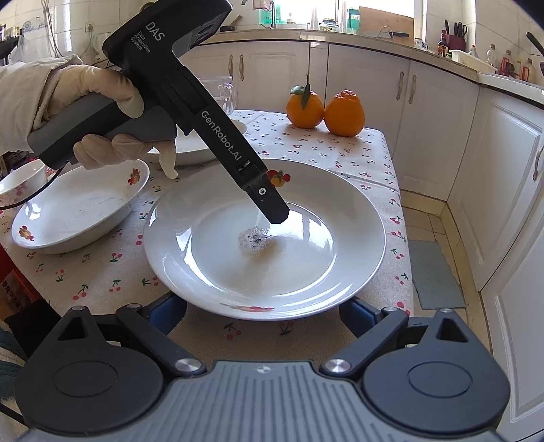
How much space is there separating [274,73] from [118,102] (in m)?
1.19

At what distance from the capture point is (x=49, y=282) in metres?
0.17

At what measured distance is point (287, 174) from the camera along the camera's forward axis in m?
0.23

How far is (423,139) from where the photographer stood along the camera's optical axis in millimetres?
1012

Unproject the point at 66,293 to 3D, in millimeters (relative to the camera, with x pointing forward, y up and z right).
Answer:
(160, -50, -164)

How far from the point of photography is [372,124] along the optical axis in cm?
108.0

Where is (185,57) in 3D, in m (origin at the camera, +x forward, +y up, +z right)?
(1.142, 1.008, -0.442)

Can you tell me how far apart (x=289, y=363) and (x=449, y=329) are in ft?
0.20

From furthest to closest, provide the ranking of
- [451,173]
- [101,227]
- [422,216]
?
[422,216] > [451,173] > [101,227]

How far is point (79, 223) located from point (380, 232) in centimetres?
29.5

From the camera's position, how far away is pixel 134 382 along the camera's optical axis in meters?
0.05

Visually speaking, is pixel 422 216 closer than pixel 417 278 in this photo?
No

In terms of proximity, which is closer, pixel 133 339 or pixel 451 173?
pixel 133 339

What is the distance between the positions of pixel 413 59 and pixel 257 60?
0.77m

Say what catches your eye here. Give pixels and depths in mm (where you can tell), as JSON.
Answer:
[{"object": "deep white dish", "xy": [78, 211], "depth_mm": 248}, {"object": "glass mug", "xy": [222, 94]}, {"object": "plate", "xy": [272, 271], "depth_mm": 167}, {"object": "small bowl", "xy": [20, 180]}]

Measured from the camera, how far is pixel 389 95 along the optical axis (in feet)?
3.13

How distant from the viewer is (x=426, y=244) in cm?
103.2

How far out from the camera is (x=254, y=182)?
0.16m
